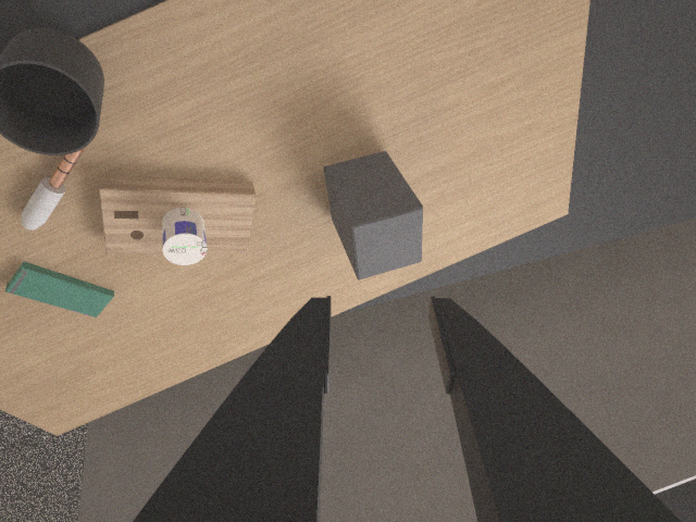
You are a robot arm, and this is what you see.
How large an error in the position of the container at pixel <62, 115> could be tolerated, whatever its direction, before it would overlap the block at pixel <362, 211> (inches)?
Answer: 5.2
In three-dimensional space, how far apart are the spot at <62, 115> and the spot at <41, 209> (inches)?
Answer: 2.3
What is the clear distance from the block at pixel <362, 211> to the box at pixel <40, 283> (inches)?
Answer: 6.5
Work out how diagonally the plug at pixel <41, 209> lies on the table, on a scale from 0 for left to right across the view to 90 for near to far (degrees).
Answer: 45
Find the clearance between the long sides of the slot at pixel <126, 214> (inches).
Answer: 0.2
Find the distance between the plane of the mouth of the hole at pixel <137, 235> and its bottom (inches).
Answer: 0.2
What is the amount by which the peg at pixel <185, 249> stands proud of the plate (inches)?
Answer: 1.0
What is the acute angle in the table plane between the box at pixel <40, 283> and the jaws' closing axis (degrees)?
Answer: 45
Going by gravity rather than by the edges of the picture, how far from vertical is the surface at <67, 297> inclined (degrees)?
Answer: 90
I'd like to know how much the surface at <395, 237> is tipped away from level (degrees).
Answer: 0
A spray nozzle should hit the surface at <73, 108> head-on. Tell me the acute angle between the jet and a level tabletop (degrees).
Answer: 90
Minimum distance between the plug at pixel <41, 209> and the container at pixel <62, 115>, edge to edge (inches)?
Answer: 0.6
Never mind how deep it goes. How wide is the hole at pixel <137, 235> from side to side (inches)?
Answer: 0.3
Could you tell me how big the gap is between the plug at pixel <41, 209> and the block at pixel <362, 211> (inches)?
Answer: 5.5
